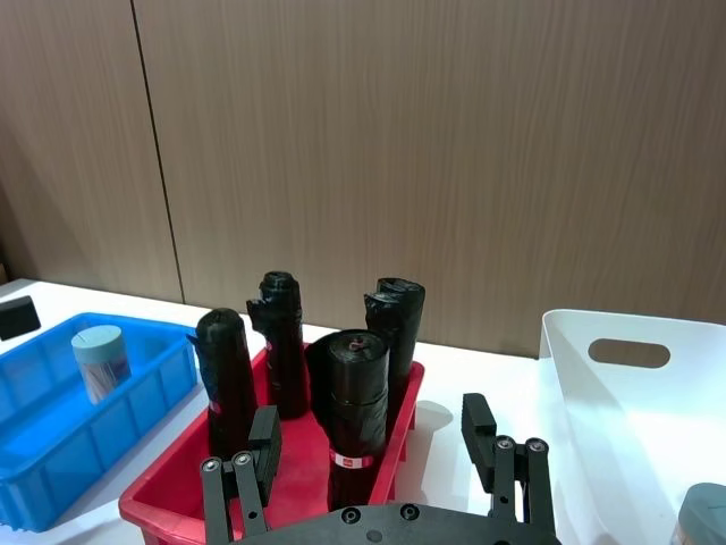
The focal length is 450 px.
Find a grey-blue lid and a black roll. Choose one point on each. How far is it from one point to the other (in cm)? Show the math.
Grey-blue lid: pixel (96, 345), depth: about 46.7 cm
Black roll: pixel (220, 343), depth: about 33.9 cm
Gap in the image plane: about 17.3 cm
Depth gap = 46.7 - 33.9 = 12.8 cm
Straight-line distance = sqrt(gap in the image plane^2 + depth gap^2) = sqrt(17.3^2 + 12.8^2) = 21.5 cm
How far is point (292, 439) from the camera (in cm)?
45.2
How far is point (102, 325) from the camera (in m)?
0.553
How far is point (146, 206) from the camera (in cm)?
70.1
